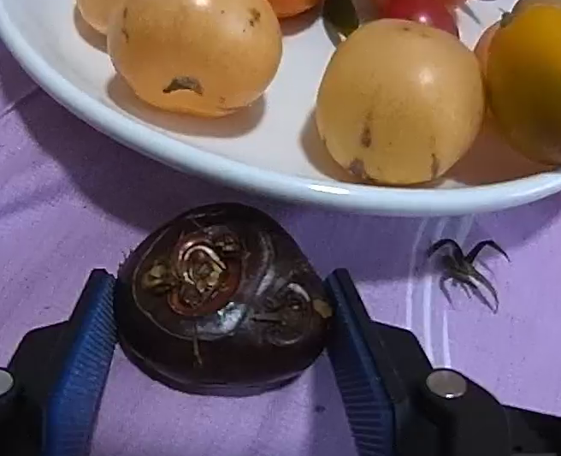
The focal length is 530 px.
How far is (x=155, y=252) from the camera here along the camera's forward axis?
11.3 cm

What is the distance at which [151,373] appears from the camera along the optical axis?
0.389 ft

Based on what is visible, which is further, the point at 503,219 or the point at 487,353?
the point at 503,219

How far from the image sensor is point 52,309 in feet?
0.405

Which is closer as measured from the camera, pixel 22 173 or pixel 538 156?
pixel 538 156

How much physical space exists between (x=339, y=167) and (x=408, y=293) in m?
0.039

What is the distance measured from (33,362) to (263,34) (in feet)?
0.297

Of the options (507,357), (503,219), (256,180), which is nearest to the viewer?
(256,180)

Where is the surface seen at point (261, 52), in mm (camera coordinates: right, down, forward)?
(-4, -43, 123)

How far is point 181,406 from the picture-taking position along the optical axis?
0.379ft

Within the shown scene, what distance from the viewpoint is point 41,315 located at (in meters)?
0.122

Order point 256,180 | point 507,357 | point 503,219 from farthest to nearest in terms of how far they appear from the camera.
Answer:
point 503,219 > point 507,357 > point 256,180

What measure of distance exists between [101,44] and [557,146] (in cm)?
13.9

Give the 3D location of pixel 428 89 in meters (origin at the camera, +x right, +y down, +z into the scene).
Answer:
(0.035, -0.031, 0.115)

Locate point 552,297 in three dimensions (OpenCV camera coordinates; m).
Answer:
(0.080, 0.022, 0.139)

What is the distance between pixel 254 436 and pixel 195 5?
0.333 feet

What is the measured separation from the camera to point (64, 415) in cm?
7.8

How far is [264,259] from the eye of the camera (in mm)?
112

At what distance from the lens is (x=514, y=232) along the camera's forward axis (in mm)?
148

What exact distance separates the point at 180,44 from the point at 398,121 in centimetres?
5.4

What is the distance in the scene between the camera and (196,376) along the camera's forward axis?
0.108 m

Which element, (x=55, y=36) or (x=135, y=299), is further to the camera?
(x=55, y=36)

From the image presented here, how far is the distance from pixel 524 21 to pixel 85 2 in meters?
0.126
